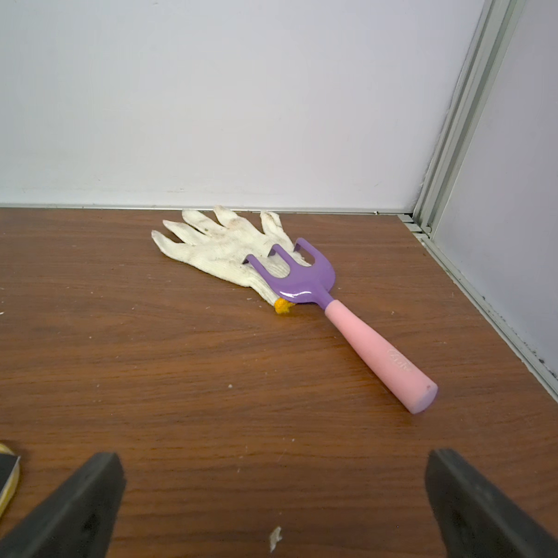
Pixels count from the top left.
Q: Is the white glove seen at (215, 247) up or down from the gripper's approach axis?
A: Down.
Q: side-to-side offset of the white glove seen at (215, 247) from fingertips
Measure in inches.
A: 2 in to the left.
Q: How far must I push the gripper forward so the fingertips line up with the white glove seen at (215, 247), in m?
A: 0.29 m.
